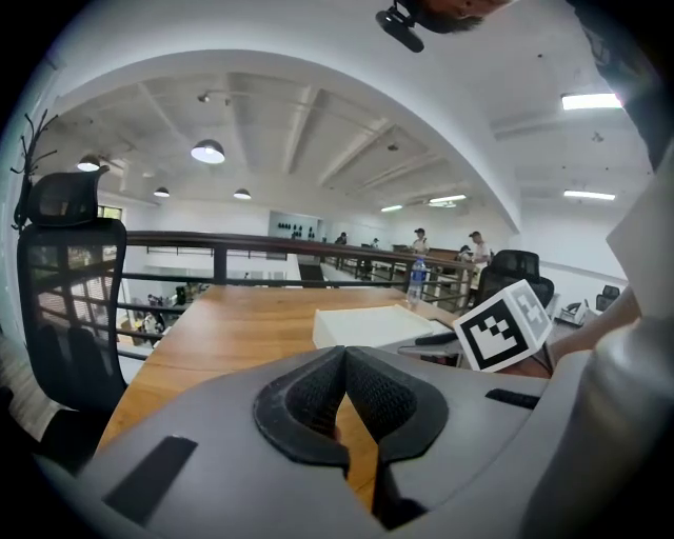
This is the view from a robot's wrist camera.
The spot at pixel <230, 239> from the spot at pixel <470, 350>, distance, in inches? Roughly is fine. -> roughly 35 inches
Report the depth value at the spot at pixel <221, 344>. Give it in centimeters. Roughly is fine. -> roughly 27 centimeters
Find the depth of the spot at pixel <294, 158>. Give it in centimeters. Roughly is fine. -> roughly 439 centimeters
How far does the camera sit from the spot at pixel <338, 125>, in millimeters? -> roughly 2877 millimeters
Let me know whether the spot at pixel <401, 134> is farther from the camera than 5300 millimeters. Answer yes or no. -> no
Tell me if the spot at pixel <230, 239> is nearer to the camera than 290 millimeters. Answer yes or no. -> no
